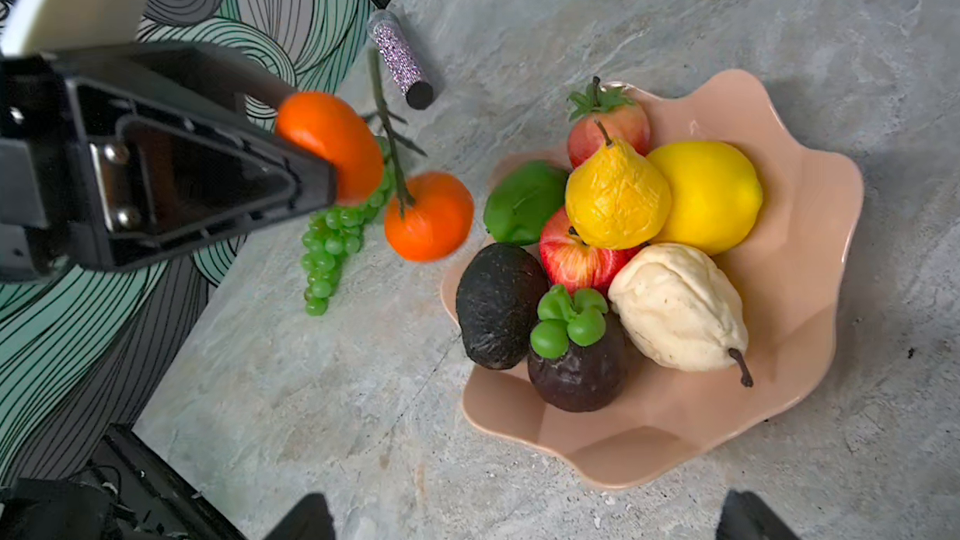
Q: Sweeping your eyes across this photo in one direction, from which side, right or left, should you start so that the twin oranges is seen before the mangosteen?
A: left
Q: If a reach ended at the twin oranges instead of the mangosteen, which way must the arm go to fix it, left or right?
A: right
